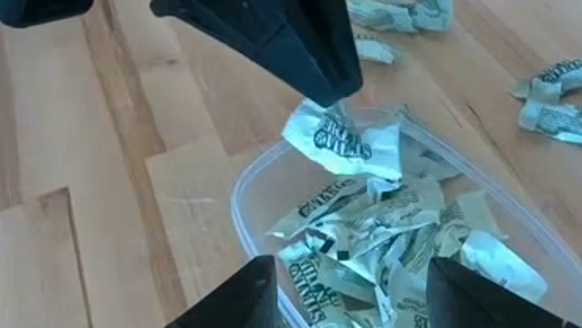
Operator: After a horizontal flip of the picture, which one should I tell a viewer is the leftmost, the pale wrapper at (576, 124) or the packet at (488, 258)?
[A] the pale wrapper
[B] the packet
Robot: A
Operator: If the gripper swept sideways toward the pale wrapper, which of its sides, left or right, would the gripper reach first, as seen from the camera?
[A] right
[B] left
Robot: B
